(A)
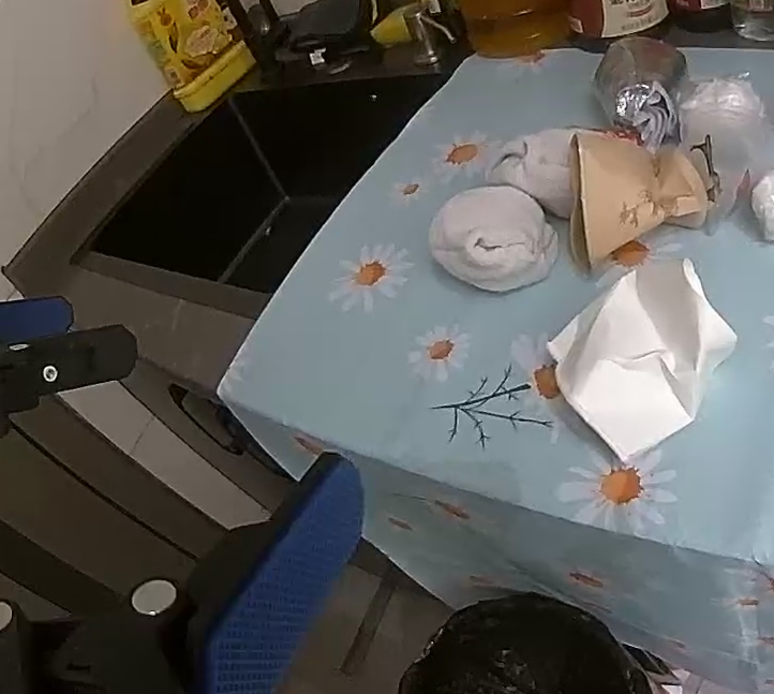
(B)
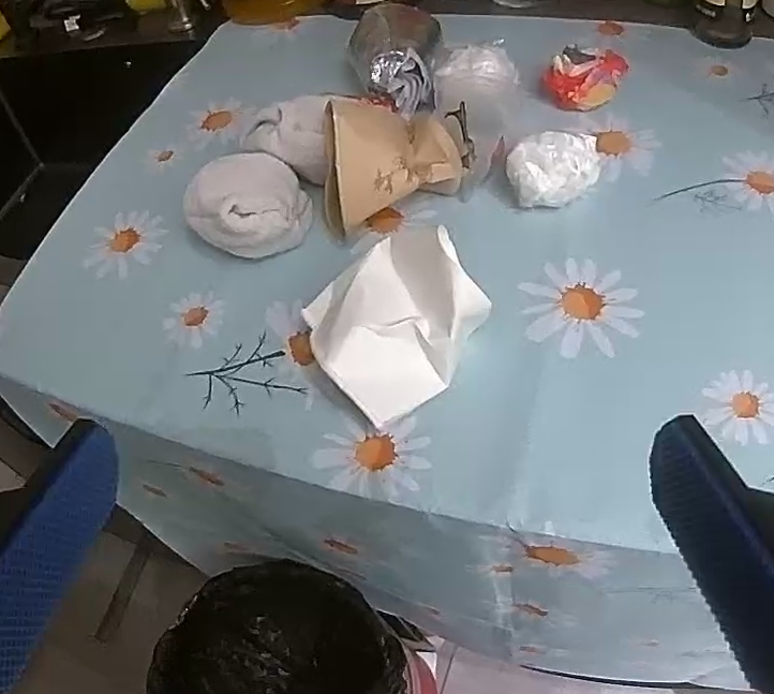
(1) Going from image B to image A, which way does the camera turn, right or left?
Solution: left
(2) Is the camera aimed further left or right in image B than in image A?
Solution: right
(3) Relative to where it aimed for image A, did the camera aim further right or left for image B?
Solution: right
